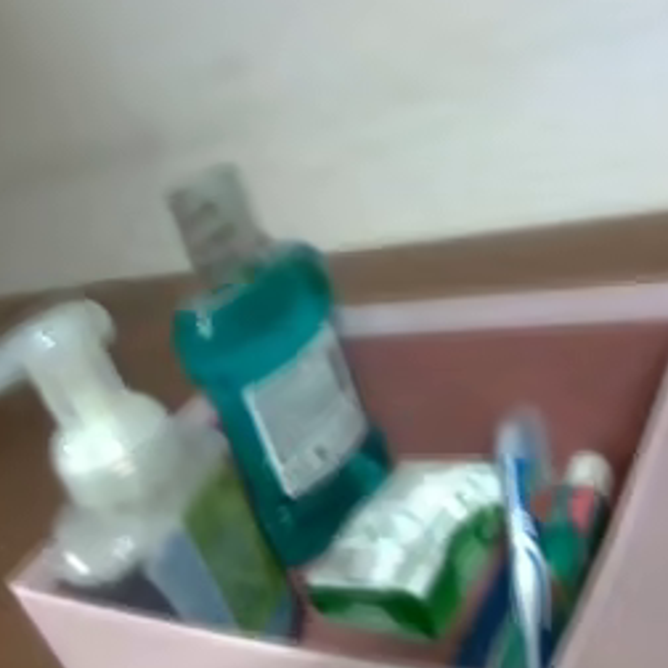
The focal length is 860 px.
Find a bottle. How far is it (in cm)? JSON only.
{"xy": [258, 351], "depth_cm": 35.0}
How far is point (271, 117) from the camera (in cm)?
70.4
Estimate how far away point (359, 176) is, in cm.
69.6
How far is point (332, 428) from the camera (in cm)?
38.5
